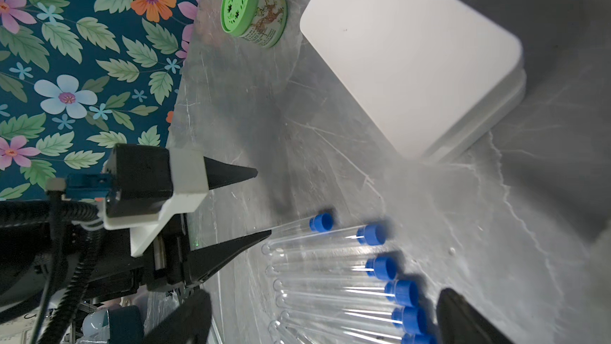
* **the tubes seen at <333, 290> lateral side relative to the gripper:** right
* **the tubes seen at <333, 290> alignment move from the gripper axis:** right 1cm, down 10cm
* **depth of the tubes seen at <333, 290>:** 22cm
